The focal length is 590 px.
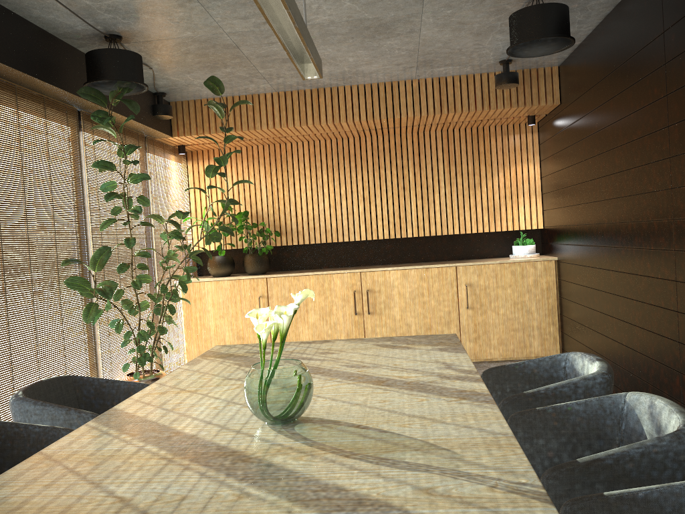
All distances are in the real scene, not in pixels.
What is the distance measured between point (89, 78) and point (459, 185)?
493 centimetres

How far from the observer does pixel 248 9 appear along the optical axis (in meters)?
4.59

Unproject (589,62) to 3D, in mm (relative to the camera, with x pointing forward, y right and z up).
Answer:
(5761, 2400, 1887)

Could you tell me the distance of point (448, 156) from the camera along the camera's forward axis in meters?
8.28

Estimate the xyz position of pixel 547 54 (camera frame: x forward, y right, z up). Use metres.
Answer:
(4.76, 1.64, 1.62)

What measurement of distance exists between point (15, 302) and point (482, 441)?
12.7ft

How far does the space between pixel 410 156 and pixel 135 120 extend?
3632mm

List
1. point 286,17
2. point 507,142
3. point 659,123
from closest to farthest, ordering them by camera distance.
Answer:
1. point 286,17
2. point 659,123
3. point 507,142

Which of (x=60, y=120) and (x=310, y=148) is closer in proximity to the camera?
(x=60, y=120)

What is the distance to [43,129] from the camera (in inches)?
198

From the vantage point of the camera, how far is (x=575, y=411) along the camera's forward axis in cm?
265

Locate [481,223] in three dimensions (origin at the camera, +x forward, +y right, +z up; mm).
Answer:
(8081, 1891, 460)

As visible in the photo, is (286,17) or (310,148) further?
(310,148)

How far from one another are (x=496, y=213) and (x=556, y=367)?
15.7 ft

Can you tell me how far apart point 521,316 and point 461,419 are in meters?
5.42

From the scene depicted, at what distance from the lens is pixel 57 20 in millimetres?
4552

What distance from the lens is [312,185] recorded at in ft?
27.2

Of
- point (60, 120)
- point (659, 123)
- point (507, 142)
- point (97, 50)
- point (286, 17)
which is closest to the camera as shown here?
point (286, 17)

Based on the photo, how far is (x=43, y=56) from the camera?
4682mm

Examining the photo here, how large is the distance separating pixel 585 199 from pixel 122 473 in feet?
17.8

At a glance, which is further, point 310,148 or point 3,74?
point 310,148

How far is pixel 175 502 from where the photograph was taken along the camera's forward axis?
1759 mm

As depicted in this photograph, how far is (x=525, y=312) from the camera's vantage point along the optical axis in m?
7.47
